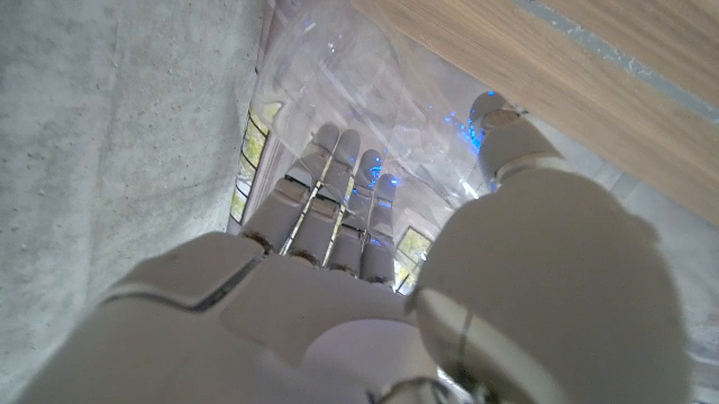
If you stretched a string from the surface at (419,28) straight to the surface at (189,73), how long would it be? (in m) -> Close to 0.431 meters.
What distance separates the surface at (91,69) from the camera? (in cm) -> Depth: 34.0 centimeters.
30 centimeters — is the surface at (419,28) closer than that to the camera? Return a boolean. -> False
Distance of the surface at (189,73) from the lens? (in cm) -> Maybe 47.8 centimeters.
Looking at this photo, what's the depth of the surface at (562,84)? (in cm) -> 29.9 centimeters or so.
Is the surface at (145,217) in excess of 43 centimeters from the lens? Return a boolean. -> True
